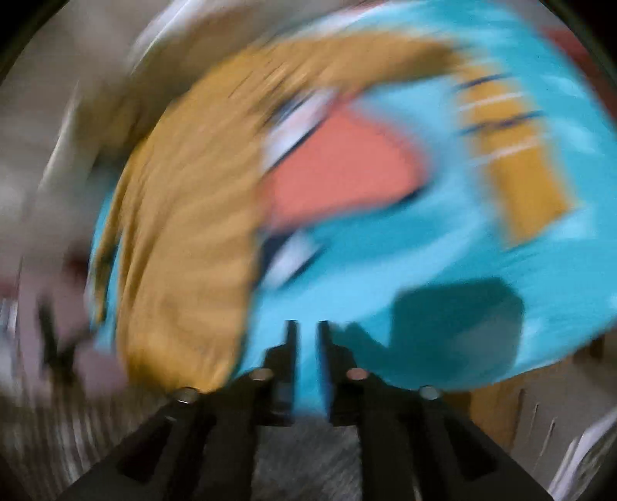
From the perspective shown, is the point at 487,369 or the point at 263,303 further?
the point at 263,303

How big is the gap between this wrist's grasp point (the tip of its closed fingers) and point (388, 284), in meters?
0.061

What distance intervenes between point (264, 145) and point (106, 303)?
0.488m

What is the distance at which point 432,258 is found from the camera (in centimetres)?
13.8

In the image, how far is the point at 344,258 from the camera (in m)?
0.166

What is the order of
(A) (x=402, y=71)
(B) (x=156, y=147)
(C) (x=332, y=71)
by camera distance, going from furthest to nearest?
1. (B) (x=156, y=147)
2. (C) (x=332, y=71)
3. (A) (x=402, y=71)

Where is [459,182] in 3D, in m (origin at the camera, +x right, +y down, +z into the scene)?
(0.110, -0.058, 0.134)

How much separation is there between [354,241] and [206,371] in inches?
7.21

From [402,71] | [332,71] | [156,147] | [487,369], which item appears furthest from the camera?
[156,147]

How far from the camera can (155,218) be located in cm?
29.6

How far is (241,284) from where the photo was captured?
203 millimetres

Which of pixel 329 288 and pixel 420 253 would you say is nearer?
pixel 420 253

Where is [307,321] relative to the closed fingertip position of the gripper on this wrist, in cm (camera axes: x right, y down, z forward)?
(0.1, 0.5, 4.1)

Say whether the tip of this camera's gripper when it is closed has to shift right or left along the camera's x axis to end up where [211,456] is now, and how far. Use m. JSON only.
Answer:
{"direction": "left", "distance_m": 0.025}

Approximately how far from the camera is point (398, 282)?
146mm

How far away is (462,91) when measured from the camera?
0.445 feet

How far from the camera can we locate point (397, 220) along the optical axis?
0.501ft

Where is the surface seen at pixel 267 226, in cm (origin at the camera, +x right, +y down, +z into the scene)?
(-3.2, -3.3, 20.1)

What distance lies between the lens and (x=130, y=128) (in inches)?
14.62

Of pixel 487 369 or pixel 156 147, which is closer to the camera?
pixel 487 369

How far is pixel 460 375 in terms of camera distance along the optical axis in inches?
4.49

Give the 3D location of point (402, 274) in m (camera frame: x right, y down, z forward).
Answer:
(0.063, 0.006, 0.146)

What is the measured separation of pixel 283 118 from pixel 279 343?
0.222 metres

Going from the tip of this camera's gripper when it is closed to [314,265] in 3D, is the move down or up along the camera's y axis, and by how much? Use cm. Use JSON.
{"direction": "up", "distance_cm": 3.6}

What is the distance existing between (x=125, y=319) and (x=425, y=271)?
397 millimetres

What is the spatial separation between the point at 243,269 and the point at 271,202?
6.5 cm
